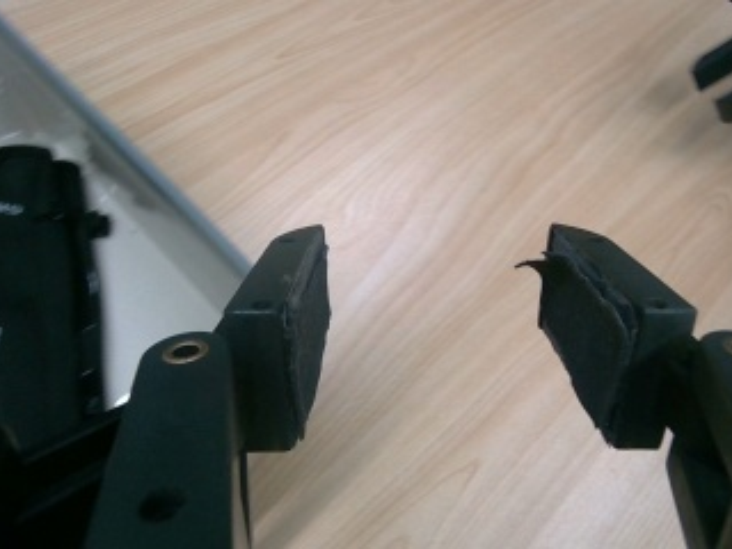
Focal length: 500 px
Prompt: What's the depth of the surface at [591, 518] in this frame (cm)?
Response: 22.9 cm

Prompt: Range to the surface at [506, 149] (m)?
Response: 0.342 m

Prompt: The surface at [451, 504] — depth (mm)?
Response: 231 mm

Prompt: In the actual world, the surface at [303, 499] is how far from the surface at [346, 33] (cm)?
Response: 34.1 cm

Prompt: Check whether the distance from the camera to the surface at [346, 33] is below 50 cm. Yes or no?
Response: yes

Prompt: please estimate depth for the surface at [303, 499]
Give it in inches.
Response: 9.1 in

